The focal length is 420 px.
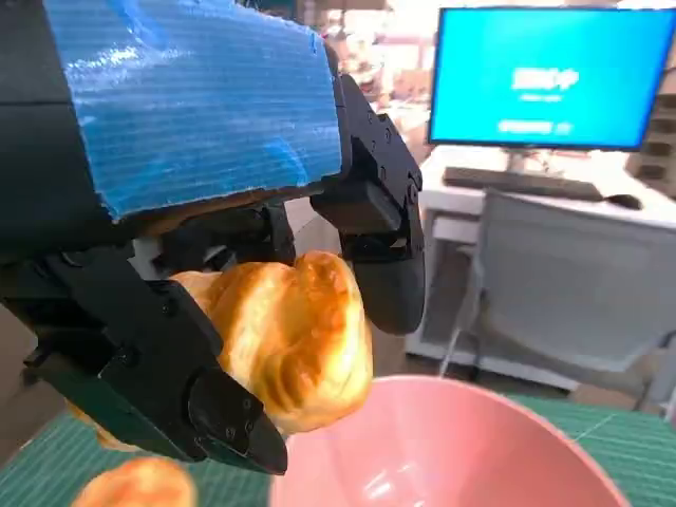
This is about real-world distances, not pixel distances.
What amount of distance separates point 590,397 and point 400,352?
0.714m

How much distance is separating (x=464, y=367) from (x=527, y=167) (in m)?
0.808

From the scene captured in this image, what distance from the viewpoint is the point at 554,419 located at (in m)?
0.417

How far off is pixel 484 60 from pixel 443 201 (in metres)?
0.376

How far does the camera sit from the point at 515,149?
1.237 m

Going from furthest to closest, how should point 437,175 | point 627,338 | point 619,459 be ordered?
1. point 437,175
2. point 627,338
3. point 619,459

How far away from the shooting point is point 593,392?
1.540m

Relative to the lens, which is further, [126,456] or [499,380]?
[499,380]

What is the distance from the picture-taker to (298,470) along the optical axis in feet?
0.797

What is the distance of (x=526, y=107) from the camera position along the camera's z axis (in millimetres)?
1104

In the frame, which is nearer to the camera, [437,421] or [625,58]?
[437,421]

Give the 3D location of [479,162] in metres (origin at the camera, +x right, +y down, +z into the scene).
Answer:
(0.485, -0.320, 1.407)

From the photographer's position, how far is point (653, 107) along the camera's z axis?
104.8cm

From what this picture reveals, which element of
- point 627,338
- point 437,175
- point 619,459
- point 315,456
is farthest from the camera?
point 437,175

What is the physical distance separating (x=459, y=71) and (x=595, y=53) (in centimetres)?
32.6

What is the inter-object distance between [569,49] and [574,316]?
66.4 centimetres

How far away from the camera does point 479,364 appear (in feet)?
5.327

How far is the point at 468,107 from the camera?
1.127 m

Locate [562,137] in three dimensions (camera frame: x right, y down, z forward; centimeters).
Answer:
(61.5, -32.3, 112.0)

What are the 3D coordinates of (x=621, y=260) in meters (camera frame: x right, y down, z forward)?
(0.590, 0.009, 0.849)

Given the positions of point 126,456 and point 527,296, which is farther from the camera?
point 527,296

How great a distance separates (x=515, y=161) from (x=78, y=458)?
1.295 meters

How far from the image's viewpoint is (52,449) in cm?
34.0
